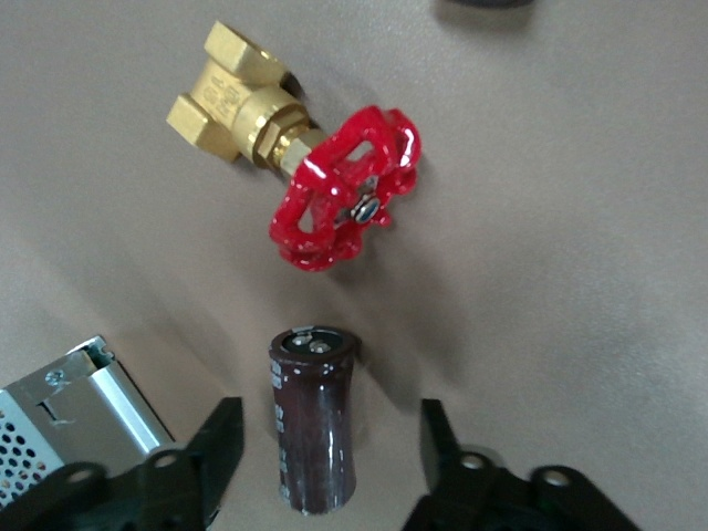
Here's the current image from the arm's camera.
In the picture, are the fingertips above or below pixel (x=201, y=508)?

above

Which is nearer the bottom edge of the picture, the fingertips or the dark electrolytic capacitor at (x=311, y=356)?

the fingertips

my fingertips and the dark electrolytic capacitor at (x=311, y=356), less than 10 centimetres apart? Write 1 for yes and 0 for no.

1

